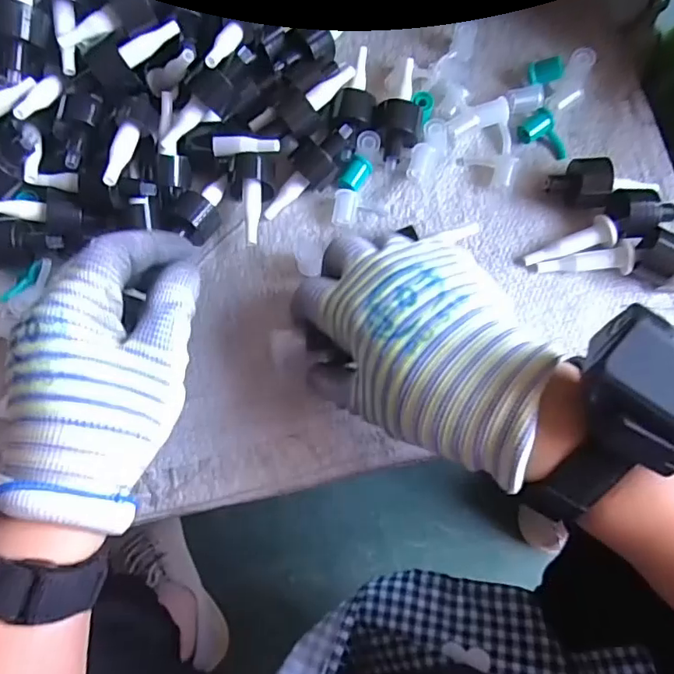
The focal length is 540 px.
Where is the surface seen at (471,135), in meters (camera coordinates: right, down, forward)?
(0.091, -0.137, 0.365)

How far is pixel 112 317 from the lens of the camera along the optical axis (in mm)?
251

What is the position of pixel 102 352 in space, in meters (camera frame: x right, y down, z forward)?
(-0.104, 0.007, 0.237)

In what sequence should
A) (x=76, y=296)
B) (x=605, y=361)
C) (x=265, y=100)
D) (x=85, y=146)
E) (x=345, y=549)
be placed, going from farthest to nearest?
(x=345, y=549), (x=265, y=100), (x=85, y=146), (x=76, y=296), (x=605, y=361)

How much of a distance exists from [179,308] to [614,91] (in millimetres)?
329

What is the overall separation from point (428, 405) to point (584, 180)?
19.8 cm

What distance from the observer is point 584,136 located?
0.368 m

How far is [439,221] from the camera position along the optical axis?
1.176 ft

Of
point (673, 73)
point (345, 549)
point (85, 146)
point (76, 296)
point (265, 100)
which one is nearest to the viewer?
point (76, 296)

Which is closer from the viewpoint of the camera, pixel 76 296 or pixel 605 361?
pixel 605 361

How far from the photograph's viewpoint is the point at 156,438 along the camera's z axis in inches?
9.73

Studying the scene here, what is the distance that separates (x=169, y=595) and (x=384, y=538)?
271mm

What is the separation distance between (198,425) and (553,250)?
0.252 metres

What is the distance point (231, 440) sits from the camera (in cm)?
33.5

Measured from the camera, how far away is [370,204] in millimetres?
361

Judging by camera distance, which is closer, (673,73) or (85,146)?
(85,146)

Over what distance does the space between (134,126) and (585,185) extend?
0.912 ft

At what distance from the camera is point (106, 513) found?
0.242m

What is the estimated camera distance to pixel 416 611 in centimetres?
38.6

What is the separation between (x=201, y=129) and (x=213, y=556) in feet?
1.750

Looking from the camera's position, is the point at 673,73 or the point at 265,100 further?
the point at 673,73

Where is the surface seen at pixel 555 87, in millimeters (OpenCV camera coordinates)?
(150, -171, 368)

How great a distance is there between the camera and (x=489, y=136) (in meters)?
0.367
